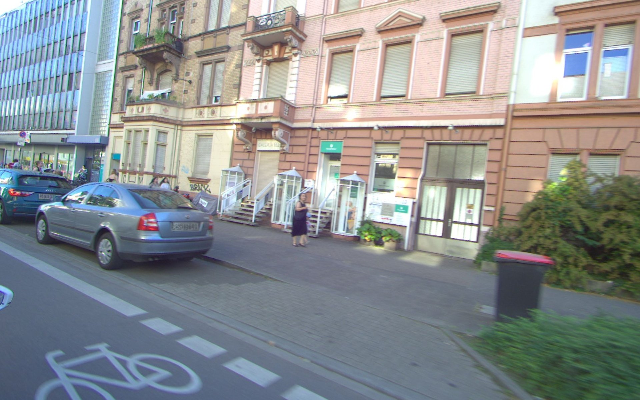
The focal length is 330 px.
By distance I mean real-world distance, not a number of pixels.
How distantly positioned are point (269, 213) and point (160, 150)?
844 centimetres

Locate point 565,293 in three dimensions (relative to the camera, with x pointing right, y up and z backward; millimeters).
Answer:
(5456, -1821, -7361)

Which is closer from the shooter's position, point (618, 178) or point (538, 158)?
point (618, 178)

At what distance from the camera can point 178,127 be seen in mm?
18600

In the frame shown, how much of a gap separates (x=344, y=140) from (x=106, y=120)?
2110cm

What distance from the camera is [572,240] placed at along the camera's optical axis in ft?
27.1

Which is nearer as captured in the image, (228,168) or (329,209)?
(329,209)

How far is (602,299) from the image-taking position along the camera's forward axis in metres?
7.25

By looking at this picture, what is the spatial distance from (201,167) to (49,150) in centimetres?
2141

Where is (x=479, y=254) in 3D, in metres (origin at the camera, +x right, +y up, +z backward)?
(4.90, -1.36, -10.18)

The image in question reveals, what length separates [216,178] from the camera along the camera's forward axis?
55.9 ft

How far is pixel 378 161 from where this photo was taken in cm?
1288

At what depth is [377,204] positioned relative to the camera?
1227 cm

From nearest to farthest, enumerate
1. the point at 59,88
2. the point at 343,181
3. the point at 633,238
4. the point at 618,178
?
the point at 633,238
the point at 618,178
the point at 343,181
the point at 59,88

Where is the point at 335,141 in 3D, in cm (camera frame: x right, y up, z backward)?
(60, 271, -1364)

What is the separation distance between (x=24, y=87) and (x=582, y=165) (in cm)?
4274

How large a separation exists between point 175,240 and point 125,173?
55.2 ft

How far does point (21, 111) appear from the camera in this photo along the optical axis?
3117cm

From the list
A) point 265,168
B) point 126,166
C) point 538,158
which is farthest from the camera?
point 126,166

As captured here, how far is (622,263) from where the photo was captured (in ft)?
24.9

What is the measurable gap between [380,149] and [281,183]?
457 centimetres

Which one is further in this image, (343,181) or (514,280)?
(343,181)

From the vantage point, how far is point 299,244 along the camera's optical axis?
395 inches
